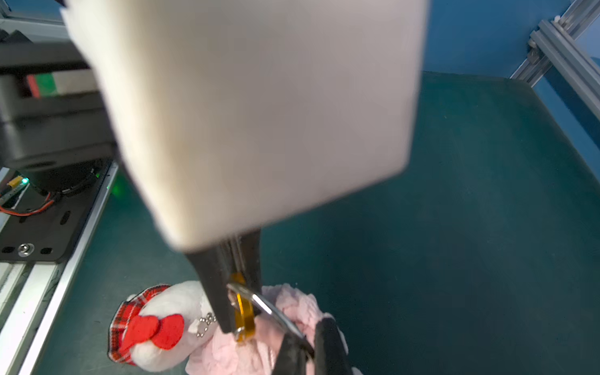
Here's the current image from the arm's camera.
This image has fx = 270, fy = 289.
### Is it more than 7 in from the camera to the surface at column 5, row 195? Return a boolean.
true

### distance camera the surface at column 581, row 314
12.5 in

### Estimate depth: the surface at column 53, row 362.
9.3 in

### whether the surface at column 540, row 244 is farther from the viewer than the surface at column 369, row 272
Return a boolean.
true

### The surface at column 388, row 264: less than 5 in from camera? Return a boolean.
false

